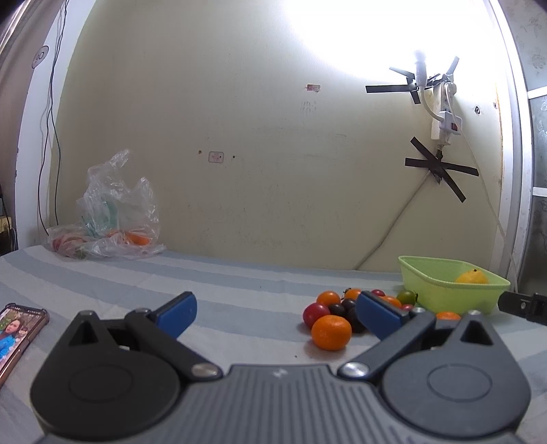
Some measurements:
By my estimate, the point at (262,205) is 547 mm from the camera.
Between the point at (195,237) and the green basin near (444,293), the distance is 506 mm.
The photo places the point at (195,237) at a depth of 564 mm.
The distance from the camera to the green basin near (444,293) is 286 mm.
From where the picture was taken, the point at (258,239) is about 560 mm away.
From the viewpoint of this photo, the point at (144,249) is 478 mm away.
